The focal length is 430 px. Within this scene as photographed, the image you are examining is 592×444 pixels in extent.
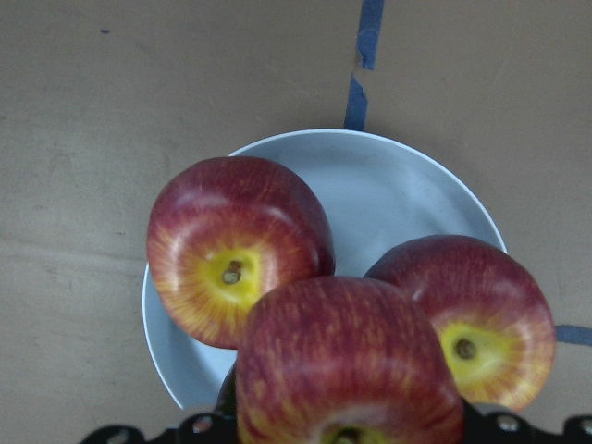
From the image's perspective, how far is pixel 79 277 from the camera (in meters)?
0.236

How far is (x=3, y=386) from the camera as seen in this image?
255mm

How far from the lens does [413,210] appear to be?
0.210 m

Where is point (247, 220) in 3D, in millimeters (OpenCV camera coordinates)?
(-17, -1, 150)

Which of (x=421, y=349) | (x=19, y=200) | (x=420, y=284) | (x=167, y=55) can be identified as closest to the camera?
(x=421, y=349)

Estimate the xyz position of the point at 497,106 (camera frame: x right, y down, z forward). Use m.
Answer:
(0.095, -0.055, 0.203)

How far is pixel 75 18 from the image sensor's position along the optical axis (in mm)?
206

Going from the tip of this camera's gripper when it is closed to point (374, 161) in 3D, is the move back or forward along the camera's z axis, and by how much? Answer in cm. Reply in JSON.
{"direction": "forward", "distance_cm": 4.0}

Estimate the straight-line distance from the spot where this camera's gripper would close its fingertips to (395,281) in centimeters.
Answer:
4.4

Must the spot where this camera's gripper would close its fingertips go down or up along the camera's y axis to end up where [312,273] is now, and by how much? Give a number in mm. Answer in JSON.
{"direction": "up", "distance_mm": 40}

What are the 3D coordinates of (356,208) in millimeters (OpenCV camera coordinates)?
(30, -7, 214)

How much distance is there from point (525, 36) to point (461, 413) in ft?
0.560

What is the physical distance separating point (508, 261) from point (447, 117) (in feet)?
0.249

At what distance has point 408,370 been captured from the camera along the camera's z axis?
109 mm

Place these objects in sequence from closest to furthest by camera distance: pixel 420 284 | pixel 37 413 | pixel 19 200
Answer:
pixel 420 284
pixel 19 200
pixel 37 413

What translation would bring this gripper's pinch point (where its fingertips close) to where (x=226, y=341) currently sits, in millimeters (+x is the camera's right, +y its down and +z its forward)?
(-39, -13, 1)

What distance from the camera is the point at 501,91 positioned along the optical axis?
0.202 meters

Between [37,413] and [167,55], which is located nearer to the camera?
[167,55]

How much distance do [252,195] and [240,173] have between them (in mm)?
12

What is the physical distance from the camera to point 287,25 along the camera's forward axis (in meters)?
0.201

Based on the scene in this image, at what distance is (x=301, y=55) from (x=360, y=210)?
0.080 m

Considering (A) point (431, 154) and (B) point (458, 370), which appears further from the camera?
(A) point (431, 154)

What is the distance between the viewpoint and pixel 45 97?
0.706 feet

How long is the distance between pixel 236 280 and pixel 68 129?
13.2 centimetres

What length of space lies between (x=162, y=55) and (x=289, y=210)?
0.112 meters

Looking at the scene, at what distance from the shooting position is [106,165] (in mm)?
221

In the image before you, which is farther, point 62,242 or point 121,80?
point 62,242
